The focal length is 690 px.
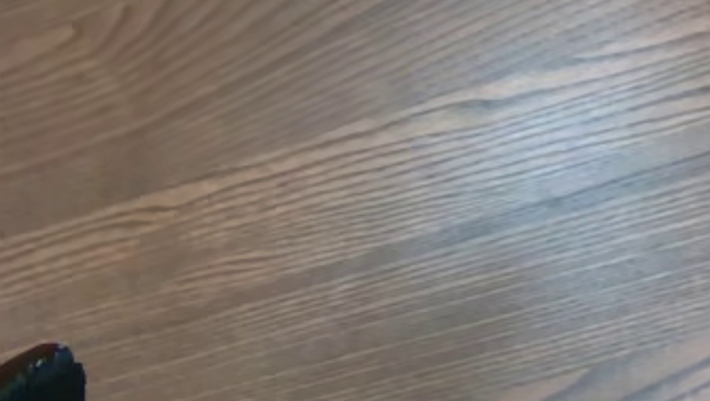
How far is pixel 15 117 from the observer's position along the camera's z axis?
45.0 centimetres

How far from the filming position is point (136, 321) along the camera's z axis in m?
0.419

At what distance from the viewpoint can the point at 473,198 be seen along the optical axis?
38.3cm

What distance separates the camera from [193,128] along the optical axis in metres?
0.423

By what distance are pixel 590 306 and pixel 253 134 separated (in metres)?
0.215

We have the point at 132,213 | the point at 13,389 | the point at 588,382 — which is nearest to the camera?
the point at 13,389

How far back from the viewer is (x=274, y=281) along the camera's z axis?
40.3cm

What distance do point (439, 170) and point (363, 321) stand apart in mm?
94

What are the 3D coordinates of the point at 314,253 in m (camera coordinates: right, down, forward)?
(-0.022, 0.029, 0.400)

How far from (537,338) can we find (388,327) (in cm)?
8.1

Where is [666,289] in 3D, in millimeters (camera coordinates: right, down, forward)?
(165, 47, 356)

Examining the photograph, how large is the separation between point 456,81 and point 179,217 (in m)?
0.182

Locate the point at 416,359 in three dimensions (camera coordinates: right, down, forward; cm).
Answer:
(3.4, 8.6, 38.2)

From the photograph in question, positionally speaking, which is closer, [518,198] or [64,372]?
[64,372]

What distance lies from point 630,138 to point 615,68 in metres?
0.041

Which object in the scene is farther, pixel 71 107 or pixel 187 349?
pixel 71 107

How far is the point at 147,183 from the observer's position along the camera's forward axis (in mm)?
426

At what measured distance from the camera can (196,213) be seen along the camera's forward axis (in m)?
0.417

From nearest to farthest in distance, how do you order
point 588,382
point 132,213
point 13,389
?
point 13,389, point 588,382, point 132,213

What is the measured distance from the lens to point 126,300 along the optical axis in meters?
0.422

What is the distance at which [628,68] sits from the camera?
37.0 centimetres

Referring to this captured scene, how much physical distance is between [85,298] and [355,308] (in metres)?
0.163
